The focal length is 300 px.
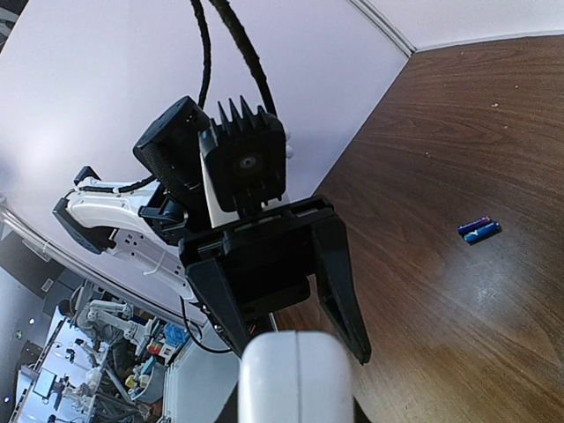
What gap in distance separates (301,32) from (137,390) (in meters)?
2.101

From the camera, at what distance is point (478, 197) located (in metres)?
0.322

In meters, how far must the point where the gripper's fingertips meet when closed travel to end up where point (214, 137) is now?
0.095

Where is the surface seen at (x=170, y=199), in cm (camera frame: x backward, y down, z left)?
(-28.0, -1.0, 11.4)

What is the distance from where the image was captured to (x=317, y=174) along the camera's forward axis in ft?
2.506

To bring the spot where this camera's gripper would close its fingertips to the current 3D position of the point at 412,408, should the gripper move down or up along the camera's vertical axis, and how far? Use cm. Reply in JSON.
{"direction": "down", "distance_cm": 15.4}

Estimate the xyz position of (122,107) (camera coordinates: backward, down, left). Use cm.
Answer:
(-60.8, -24.3, 38.7)

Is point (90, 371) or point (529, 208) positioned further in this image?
point (90, 371)

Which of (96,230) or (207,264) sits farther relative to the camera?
(96,230)

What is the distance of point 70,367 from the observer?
2.551 metres

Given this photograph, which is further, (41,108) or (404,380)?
(41,108)

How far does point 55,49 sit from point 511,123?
0.945 meters

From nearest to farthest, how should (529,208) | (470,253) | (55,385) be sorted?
(529,208), (470,253), (55,385)

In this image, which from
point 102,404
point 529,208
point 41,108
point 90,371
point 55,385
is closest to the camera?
point 529,208

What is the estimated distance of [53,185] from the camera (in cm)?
61.1

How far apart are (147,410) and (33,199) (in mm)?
3226

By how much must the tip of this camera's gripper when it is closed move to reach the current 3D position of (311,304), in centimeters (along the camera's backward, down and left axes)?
(-40.3, 10.8, -4.2)

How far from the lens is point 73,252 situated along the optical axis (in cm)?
67.7

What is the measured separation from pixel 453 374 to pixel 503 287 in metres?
0.100

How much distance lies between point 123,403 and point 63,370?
816 millimetres

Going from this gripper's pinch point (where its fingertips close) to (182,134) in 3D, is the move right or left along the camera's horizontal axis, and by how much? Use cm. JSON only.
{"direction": "left", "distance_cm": 7.6}

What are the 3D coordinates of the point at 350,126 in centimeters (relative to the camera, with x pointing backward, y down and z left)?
(-74.6, -21.6, -16.6)

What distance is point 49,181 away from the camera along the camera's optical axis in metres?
0.606

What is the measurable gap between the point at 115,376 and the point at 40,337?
1.567 metres

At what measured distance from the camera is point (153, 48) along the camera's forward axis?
58.4 cm

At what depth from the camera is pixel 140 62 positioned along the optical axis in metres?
0.586

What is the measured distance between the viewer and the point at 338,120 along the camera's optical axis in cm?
73.5
